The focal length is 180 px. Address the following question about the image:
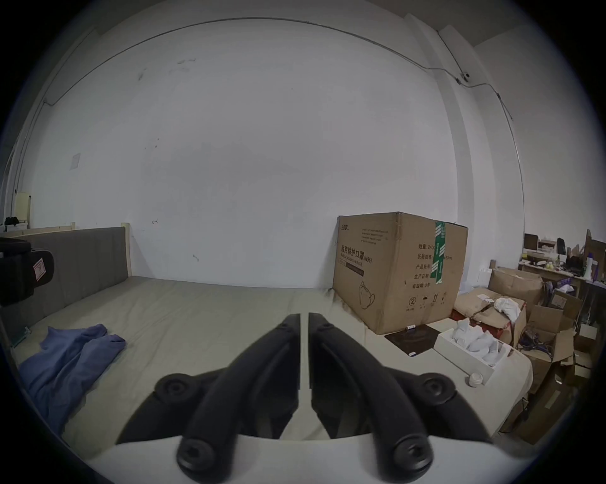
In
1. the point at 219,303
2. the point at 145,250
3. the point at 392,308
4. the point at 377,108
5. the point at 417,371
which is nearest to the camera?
the point at 417,371

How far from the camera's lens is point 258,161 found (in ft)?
3.463

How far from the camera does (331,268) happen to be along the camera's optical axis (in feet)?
3.985

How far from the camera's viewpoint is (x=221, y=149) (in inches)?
39.33

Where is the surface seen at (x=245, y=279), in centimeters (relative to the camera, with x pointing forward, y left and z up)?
(110.7, 36.9, -24.4)

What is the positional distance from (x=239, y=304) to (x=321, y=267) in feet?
1.959

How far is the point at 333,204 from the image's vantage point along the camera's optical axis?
1.171 metres

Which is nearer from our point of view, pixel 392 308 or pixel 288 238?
pixel 392 308

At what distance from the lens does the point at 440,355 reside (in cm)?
43.2

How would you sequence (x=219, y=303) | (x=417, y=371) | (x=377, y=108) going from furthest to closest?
(x=377, y=108)
(x=219, y=303)
(x=417, y=371)

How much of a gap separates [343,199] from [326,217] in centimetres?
17.6

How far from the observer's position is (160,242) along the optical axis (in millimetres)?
970

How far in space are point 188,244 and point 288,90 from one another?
4.314 ft

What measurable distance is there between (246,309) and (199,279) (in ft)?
1.653

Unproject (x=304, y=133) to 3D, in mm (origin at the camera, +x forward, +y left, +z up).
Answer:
(1088, -9, 749)

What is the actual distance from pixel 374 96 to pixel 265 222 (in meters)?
1.437

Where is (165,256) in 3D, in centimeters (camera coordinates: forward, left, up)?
(98.6, 92.9, -9.8)

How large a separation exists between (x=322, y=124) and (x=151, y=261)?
1554 millimetres

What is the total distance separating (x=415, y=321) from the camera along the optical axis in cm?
66.0

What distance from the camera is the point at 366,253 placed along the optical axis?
80.5 cm

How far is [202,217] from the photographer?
40.17 inches

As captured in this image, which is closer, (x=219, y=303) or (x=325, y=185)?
(x=219, y=303)
